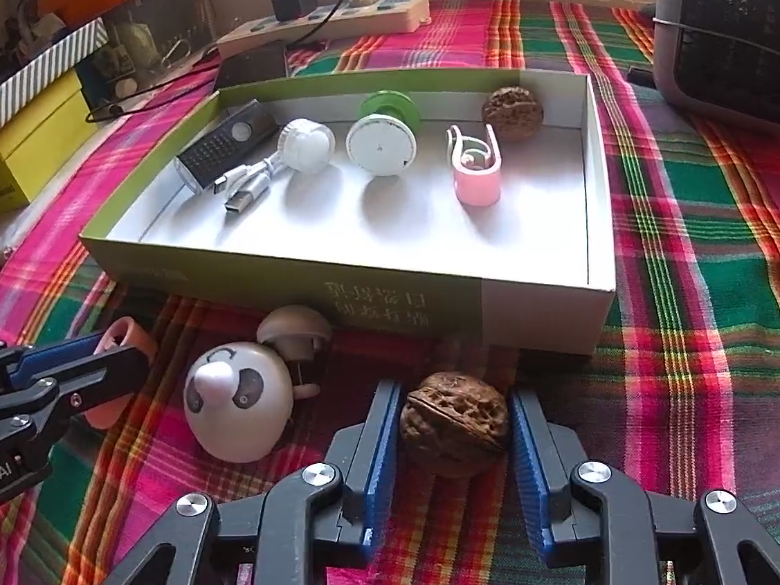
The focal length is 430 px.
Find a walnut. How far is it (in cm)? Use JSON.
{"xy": [455, 421], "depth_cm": 10.5}
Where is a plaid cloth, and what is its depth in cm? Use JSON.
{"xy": [765, 306], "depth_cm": 14.1}
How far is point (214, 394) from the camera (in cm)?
11.7
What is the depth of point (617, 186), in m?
0.194
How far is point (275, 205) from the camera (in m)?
0.203
